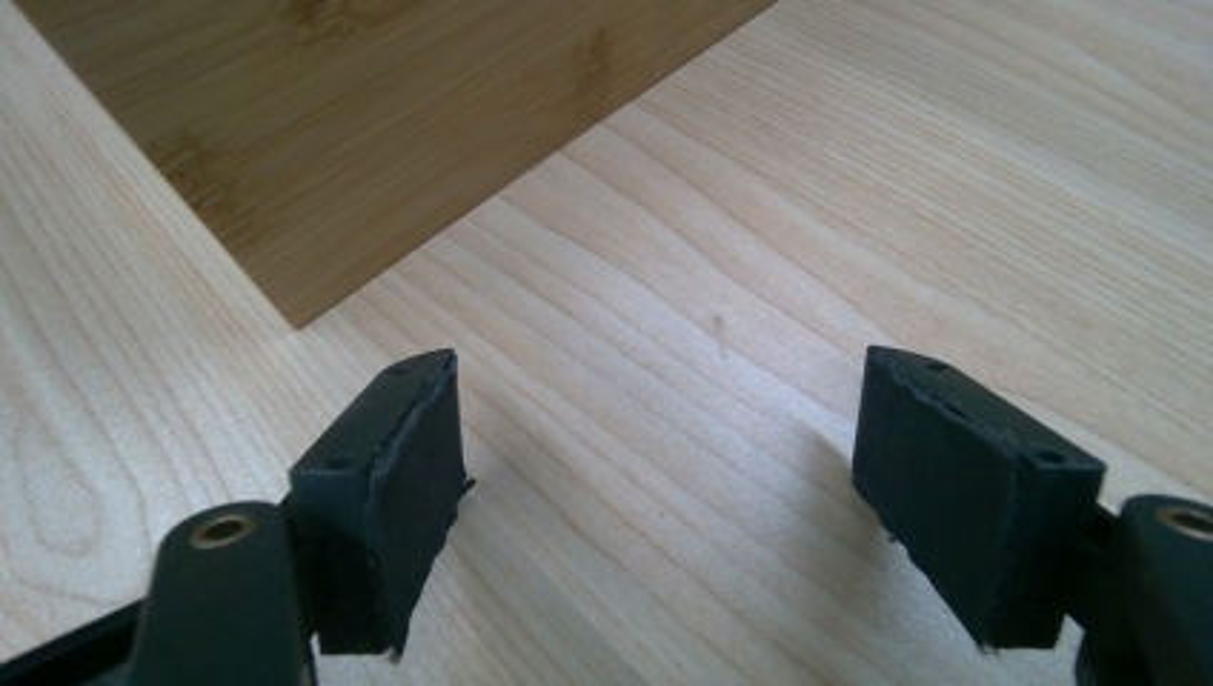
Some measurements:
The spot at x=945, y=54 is 0.0 centimetres above the table.
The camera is 10.4 centimetres above the table.
